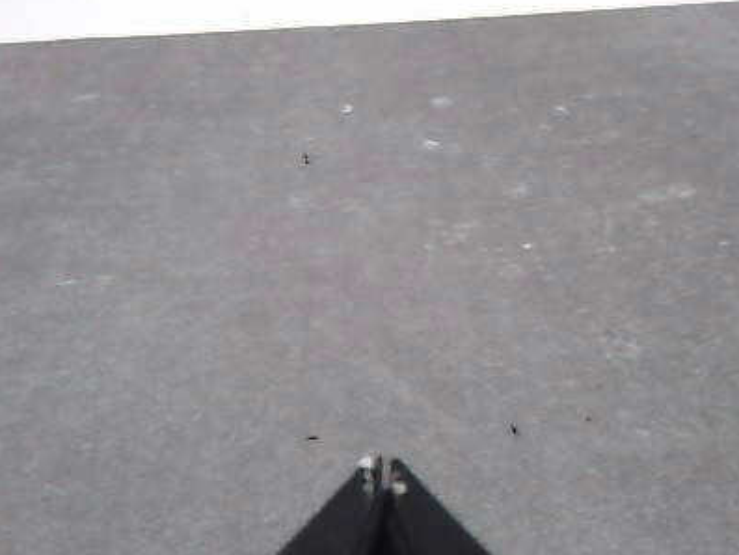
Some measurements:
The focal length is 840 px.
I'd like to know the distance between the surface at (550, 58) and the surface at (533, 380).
About 40.3 centimetres, straight-line.
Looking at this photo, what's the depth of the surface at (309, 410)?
About 32.0 centimetres.
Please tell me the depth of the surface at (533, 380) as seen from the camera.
Around 32.9 centimetres.
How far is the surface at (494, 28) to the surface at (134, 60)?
30.4 centimetres or so.
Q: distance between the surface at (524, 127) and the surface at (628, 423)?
My estimate is 28.4 centimetres.
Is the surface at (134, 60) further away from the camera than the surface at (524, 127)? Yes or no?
yes
